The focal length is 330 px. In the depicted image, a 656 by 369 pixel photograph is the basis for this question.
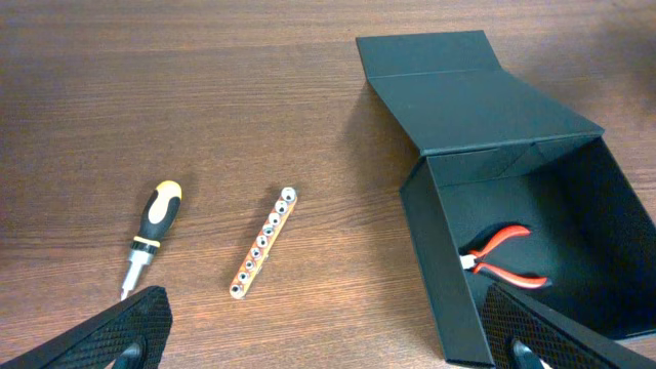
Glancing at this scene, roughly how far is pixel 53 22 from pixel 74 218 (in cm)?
30.3

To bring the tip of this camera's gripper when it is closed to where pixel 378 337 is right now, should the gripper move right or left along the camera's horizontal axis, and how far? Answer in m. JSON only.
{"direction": "right", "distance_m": 0.048}

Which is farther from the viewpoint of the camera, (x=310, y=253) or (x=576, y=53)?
(x=576, y=53)

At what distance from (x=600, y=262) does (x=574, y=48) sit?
34.4 centimetres

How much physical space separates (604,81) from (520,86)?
0.560 ft

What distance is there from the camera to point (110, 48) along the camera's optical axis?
43.9 cm

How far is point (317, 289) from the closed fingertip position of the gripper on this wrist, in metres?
0.244

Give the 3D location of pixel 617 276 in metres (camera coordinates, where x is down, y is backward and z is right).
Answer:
(0.094, -0.340, 0.298)

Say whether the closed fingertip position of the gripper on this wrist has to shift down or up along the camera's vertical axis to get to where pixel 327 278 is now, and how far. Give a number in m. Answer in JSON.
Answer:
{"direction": "down", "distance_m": 0.060}

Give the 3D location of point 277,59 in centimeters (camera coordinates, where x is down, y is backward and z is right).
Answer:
(-17.1, -45.2, -7.0)

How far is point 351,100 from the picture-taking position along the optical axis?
432 mm

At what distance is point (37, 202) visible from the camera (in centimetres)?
34.4

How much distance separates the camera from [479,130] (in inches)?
13.35

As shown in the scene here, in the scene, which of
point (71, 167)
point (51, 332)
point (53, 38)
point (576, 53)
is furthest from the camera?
point (576, 53)

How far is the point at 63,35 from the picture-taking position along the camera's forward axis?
1.451 feet

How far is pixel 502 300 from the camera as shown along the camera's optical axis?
0.085 metres

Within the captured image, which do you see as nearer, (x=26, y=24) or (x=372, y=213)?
(x=372, y=213)

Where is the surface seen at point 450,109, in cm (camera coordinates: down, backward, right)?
(-8.7, -37.8, 13.8)

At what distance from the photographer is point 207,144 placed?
1.275ft

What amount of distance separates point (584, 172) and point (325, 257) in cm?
29.8

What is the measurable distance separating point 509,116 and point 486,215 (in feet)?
0.370

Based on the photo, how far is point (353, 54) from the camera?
467 millimetres

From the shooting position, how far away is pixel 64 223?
0.337 metres

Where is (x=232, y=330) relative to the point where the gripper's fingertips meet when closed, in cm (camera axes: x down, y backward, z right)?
(10.1, -21.3, -8.9)

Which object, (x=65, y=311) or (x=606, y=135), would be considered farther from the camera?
(x=606, y=135)

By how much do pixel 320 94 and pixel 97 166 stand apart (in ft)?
0.892

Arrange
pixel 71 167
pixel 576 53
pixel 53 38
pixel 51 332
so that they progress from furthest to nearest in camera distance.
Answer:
pixel 576 53, pixel 53 38, pixel 71 167, pixel 51 332
